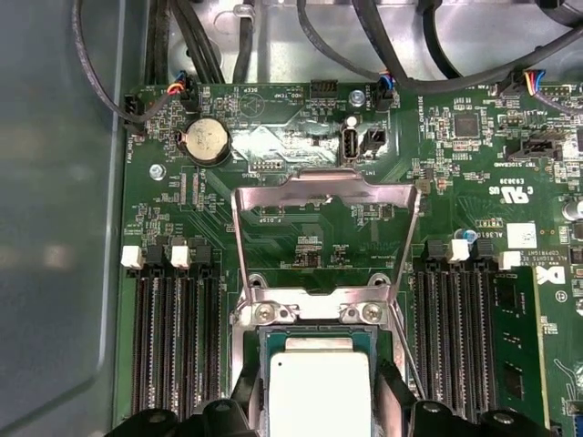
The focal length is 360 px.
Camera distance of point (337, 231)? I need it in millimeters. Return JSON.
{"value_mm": 166}
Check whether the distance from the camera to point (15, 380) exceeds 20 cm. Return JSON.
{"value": false}
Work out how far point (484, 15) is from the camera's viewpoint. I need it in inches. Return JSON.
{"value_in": 7.6}
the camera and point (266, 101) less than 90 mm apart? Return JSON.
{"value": false}
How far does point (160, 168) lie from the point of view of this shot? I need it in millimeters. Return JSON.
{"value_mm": 168}
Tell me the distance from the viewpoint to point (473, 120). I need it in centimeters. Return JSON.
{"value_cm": 17.0}
